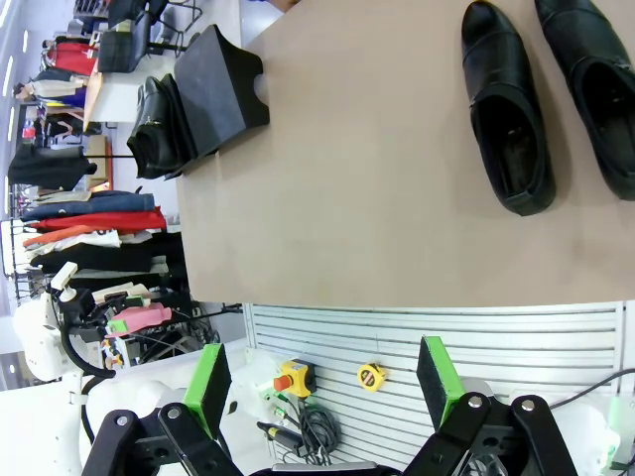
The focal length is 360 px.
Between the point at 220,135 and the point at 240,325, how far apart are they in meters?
2.161

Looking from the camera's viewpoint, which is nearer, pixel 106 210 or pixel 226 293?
pixel 226 293

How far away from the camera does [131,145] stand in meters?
0.838

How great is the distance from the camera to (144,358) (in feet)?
10.519

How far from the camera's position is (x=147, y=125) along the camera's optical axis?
0.782 metres

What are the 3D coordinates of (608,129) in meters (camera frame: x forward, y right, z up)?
(0.242, 0.270, 0.106)

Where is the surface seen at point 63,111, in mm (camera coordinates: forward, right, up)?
(3662, -3302, 1729)

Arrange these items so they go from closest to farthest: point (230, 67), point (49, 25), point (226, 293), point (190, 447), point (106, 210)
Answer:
point (190, 447), point (230, 67), point (226, 293), point (106, 210), point (49, 25)

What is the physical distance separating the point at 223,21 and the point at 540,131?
2.900 m

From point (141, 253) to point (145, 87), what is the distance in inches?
44.85

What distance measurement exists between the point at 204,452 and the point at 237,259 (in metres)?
0.779

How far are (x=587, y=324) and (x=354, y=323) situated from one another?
483mm

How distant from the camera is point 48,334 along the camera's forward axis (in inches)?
22.66

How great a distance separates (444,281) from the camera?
471mm

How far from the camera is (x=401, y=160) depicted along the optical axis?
0.500 m

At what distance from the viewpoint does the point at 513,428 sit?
0.084 meters

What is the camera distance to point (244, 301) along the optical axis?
842mm

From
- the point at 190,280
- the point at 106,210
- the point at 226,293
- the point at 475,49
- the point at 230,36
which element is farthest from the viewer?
the point at 230,36

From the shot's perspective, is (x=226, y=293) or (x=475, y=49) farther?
(x=226, y=293)

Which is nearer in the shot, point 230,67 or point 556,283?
point 556,283

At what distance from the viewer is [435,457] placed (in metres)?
0.078

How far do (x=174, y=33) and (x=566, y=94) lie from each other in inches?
155.55

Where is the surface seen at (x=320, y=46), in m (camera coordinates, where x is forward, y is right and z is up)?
(0.582, 0.007, 0.356)
